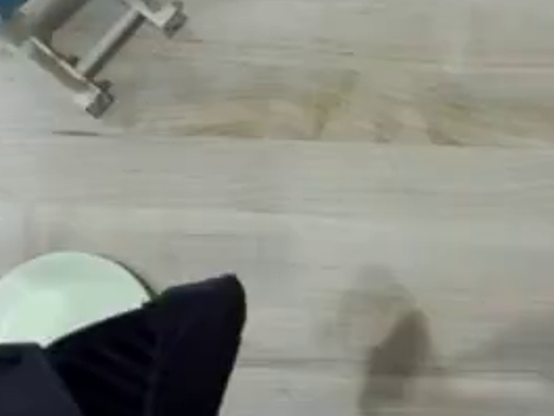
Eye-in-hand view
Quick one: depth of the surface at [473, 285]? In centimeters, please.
42.5 centimetres
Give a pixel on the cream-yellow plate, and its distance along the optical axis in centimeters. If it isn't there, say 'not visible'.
[49, 312], 46.9 centimetres
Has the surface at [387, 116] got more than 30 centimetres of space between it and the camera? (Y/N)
Y
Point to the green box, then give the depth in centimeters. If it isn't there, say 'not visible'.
not visible
